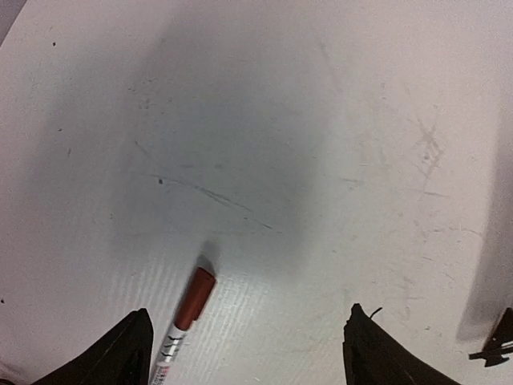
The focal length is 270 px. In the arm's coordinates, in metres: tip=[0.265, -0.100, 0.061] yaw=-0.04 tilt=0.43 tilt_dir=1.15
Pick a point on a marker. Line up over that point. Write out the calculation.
Marker: at (202, 284)
Spot straight below the gripper: (232, 269)
Gap right in the image ≈ -0.019 m
Gap up in the image ≈ -0.008 m
Image right, in the arm's axes = (cos(yaw), sin(yaw)) = (cos(-0.04), sin(-0.04)) = (0.999, -0.040)
Image up, in the arm's axes = (-sin(yaw), cos(yaw)) = (0.040, 0.999)
Move = gap right × image right + gap up × image up = -0.019 × (0.999, -0.040) + (-0.008) × (0.040, 0.999) = (-0.019, -0.007) m
Goal = tip + move = (0.265, -0.100) + (-0.019, -0.007) = (0.246, -0.107) m
Length of the move = √((-0.019)² + (-0.007)²) = 0.02025 m
Lined up to begin with (within 0.02 m)? 0.02025 ≥ 0.02, so no
